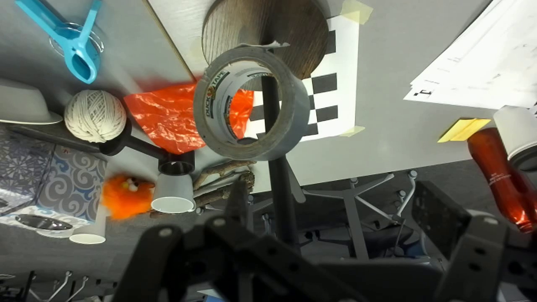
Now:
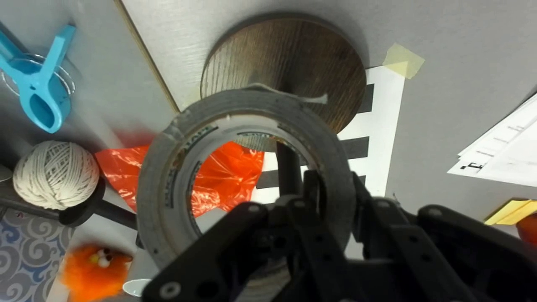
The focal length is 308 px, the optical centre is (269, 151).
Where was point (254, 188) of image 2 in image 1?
[248, 120]
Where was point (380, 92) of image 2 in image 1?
[340, 36]
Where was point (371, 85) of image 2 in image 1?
[333, 31]
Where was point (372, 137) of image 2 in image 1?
[339, 73]
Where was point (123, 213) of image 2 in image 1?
[147, 145]
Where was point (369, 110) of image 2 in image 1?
[334, 51]
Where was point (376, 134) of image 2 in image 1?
[342, 70]
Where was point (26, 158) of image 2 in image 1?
[72, 104]
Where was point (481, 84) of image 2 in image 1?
[421, 26]
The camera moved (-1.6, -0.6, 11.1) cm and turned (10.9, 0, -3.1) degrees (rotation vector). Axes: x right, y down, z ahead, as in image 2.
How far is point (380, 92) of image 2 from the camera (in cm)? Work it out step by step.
Match in image 1: (340, 36)
Lens distortion: small
With the camera's turn undone = (340, 36) rotated by (-10.9, 0, 3.1) degrees = (341, 103)
Disparity in x = 341 − 380 = -39 px
Pixels from centre = 341 − 269 = 72 px
Depth = (focal length × move right − pixels from centre × move ahead) ÷ disparity = (308 × (-1.6) − 72 × 11.1) ÷ (-39) = (-492.8 − 799.2) ÷ (-39) = -1292 ÷ (-39) = 33.1 cm
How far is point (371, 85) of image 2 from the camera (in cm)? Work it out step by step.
Match in image 1: (333, 31)
Lens distortion: small
With the camera's turn undone = (333, 31) rotated by (-10.9, 0, 3.1) degrees = (334, 98)
Disparity in x = 334 − 371 = -37 px
Pixels from centre = 334 − 269 = 65 px
Depth = (focal length × move right − pixels from centre × move ahead) ÷ disparity = (308 × (-1.6) − 65 × 11.1) ÷ (-37) = (-492.8 − 721.5) ÷ (-37) = -1214.3 ÷ (-37) = 32.8 cm
